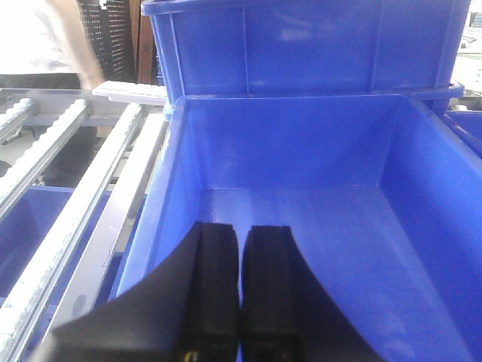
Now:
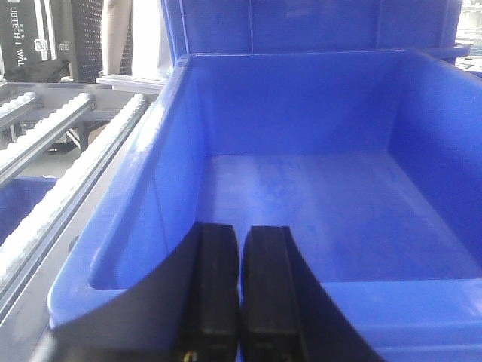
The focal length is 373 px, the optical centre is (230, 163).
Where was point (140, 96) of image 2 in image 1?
[136, 104]
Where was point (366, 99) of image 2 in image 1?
[359, 138]
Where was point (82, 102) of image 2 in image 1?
[80, 109]
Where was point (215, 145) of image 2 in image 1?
[211, 179]
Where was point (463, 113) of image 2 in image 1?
[450, 179]
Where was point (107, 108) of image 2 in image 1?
[104, 114]
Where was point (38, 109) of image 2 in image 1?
[35, 115]
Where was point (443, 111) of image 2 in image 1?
[432, 169]
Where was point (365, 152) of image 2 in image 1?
[357, 186]
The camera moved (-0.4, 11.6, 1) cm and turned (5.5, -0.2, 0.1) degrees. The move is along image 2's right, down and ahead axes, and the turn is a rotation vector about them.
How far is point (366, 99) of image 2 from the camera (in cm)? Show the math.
Same point in image 1: (359, 138)
Lens distortion: small
With the camera's turn undone = (359, 138) rotated by (-5.5, 0.2, -0.1) degrees = (360, 174)
Shift in y = 174 − 99 = 75 px
Pixels from centre = 174 − 163 = 11 px
Depth = (focal length × move down − pixels from centre × move ahead) / shift = (373 × 11.6 − 11 × 1) / 75 = (4326.8 − 11) / 75 = 4315.8 / 75 = 57.5 cm
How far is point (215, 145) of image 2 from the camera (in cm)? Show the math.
Same point in image 1: (211, 179)
Lens distortion: small
With the camera's turn undone = (211, 179) rotated by (-5.5, 0.2, -0.1) degrees = (212, 215)
Shift in y = 215 − 145 = 70 px
Pixels from centre = 215 − 163 = 52 px
Depth = (focal length × move down − pixels from centre × move ahead) / shift = (373 × 11.6 − 52 × 1) / 70 = (4326.8 − 52) / 70 = 4274.8 / 70 = 61.1 cm
